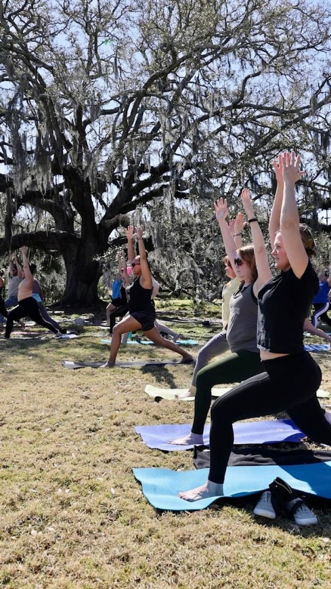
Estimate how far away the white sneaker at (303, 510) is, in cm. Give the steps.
Edges: (293, 499), (309, 526)
Physical size across the line of sight ≈ 17.4 cm
Size in the image = √((309 − 293)² + (526 − 499)²) = 31 px
Focal length ≈ 490 px
Distance = focal length × physical size / size in the image = 490 × 17.4 / 31 = 275.0 cm
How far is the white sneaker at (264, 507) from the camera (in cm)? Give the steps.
Edges: (267, 490), (267, 518)
Physical size across the line of sight ≈ 15.7 cm
Size in the image = 518 − 490 = 28 px
Distance = focal length × physical size / size in the image = 490 × 15.7 / 28 = 274.8 cm
